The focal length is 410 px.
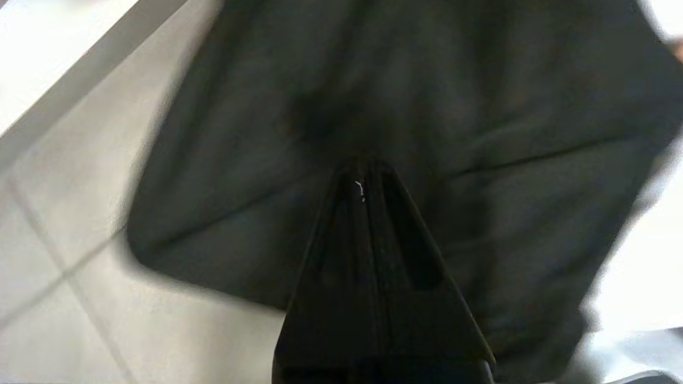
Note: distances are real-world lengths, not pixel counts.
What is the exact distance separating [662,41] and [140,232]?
342 mm

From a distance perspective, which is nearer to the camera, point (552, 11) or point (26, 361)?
point (552, 11)

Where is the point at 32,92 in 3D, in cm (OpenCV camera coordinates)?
(-51.1, -16.4, 64.5)

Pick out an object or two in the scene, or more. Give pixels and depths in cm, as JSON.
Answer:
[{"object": "garment", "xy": [401, 80], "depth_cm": 26.1}]

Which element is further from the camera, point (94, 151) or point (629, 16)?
point (94, 151)

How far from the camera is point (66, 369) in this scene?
0.820 m

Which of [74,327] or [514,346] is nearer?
[514,346]

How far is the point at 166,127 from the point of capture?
284 mm

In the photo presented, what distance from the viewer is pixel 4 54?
21.83 inches

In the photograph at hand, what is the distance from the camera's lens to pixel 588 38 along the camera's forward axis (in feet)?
0.750

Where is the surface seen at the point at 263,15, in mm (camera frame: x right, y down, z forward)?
(-54, -121, 275)

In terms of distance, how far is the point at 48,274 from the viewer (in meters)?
0.801

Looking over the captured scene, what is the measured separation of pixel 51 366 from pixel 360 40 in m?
0.959

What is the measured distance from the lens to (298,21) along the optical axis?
27.0 cm

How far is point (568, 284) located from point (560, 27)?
149 mm

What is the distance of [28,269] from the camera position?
808 mm

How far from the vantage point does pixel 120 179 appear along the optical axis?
2.444ft

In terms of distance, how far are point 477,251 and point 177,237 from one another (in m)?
0.203
